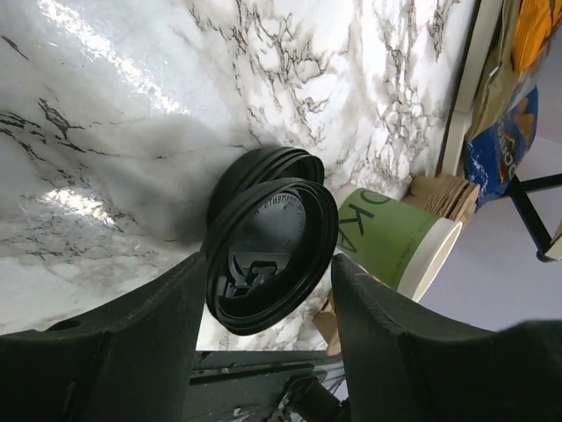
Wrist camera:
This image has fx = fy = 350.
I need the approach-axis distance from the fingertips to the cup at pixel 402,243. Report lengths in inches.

Still 3.4 inches.

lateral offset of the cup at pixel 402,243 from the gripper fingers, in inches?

That's 4.2 inches to the right.

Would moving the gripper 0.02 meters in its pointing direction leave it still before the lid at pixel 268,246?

yes

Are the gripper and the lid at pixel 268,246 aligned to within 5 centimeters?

yes

